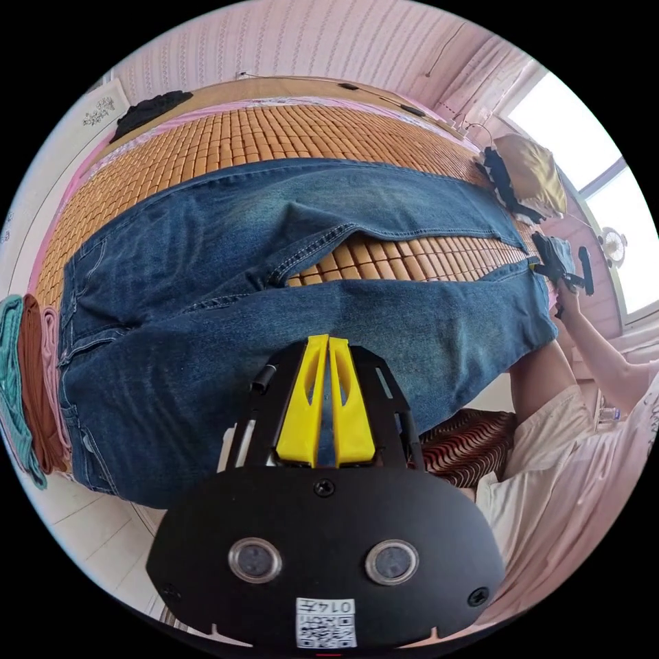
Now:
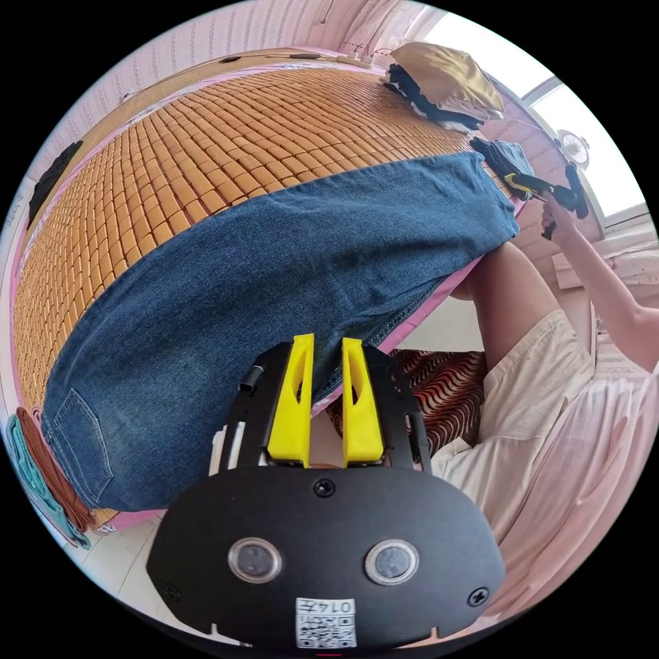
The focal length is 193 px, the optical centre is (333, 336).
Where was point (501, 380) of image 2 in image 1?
[530, 430]
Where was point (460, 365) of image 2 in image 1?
[492, 420]
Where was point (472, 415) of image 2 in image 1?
[500, 457]
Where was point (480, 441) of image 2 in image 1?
[509, 476]
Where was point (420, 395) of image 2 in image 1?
[456, 439]
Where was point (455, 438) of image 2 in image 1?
[486, 474]
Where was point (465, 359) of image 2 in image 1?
[496, 416]
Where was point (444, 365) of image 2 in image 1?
[478, 418]
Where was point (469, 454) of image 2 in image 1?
[501, 482]
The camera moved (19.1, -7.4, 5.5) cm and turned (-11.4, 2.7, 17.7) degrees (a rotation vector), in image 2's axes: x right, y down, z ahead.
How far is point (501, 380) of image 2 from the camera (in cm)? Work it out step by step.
Same point in image 1: (530, 430)
Lens distortion: too large to triangulate
Depth by eye: about 29.5 cm
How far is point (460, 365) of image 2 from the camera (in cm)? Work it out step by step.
Same point in image 1: (492, 420)
Lens distortion: too large to triangulate
Depth by eye: about 46.7 cm
